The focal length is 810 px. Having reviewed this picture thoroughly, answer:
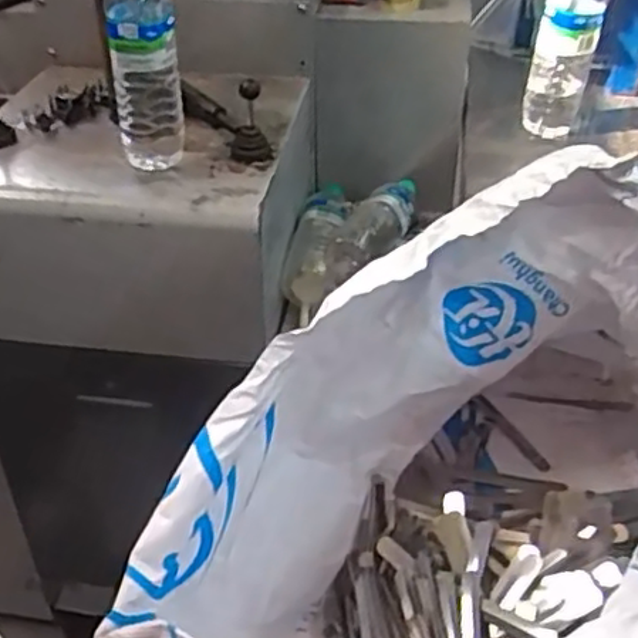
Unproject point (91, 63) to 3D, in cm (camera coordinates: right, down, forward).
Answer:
(-29.0, -32.6, 101.6)

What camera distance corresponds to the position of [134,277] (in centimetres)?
82.1

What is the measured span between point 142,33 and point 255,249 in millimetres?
224

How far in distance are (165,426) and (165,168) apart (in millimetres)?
308

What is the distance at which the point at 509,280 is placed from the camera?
465 mm

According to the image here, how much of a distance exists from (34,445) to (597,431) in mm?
702

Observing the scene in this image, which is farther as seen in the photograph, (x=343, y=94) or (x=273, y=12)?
(x=343, y=94)

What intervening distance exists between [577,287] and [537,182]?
0.07 m

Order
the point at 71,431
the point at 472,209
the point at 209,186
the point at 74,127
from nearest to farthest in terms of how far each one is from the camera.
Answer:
1. the point at 472,209
2. the point at 209,186
3. the point at 74,127
4. the point at 71,431

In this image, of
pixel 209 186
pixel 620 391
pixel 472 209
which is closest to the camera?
pixel 472 209

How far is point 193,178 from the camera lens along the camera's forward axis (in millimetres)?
802

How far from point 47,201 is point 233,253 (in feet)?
0.63

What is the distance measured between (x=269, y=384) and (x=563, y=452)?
0.812 feet

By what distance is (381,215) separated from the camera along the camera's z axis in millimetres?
927

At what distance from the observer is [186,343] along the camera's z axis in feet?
2.82

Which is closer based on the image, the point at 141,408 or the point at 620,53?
the point at 141,408

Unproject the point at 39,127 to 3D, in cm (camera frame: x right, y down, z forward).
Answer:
(-31.3, -21.4, 89.3)

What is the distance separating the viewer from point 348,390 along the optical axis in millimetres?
498

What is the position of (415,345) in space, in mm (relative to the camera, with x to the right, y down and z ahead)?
(56, 16, 478)

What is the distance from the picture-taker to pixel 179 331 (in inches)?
33.54

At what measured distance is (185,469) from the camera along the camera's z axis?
0.43 meters

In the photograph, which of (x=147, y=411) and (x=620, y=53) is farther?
(x=620, y=53)

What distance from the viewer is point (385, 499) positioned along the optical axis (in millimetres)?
523
